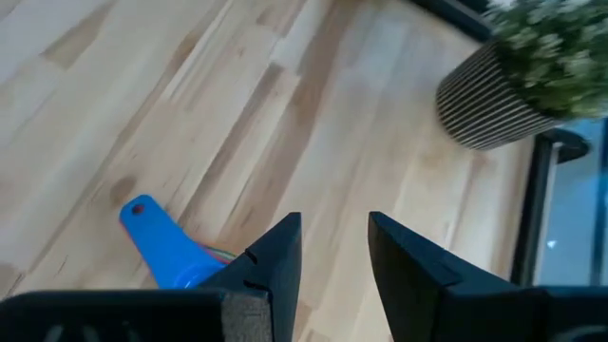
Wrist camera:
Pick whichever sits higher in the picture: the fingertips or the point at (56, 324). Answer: the fingertips
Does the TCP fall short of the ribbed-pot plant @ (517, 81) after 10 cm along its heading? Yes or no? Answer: yes
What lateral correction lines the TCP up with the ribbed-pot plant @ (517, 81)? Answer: 20.8 cm to the right
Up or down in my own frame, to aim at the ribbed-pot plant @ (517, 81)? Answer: up
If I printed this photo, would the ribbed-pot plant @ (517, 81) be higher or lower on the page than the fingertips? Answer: higher
